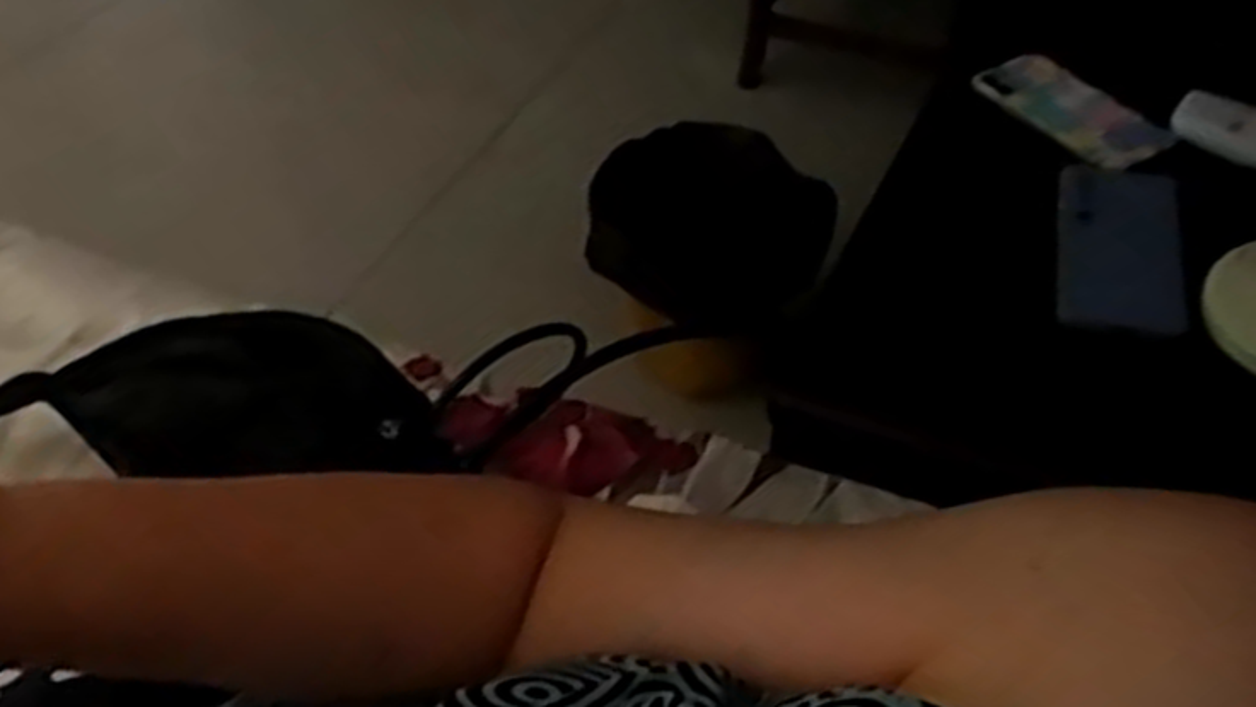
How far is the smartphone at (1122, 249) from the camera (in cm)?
91.1
